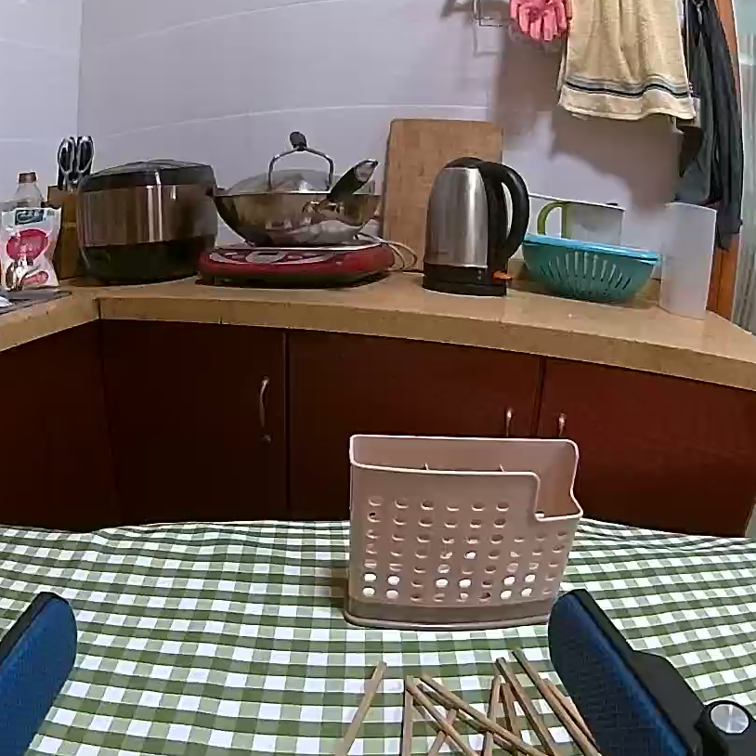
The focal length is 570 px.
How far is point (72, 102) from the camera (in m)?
1.39
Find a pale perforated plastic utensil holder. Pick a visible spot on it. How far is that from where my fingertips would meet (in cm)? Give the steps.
Where the fingertips would meet: pixel (313, 586), depth ≈ 13.1 cm
Pale perforated plastic utensil holder: pixel (461, 527), depth ≈ 41.0 cm
Forward = object depth - fingertip depth = 41.0 - 13.1 = 27.9 cm
Right of the fingertips ≈ 10.9 cm
Down from the fingertips ≈ 3.2 cm
Total distance = √(forward² + right² + down²) = √(27.9² + 10.9² + 3.2²) = 30.1 cm
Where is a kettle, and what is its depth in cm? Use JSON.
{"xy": [476, 230], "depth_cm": 86.7}
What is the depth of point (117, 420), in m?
1.00
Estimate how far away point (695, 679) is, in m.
0.36
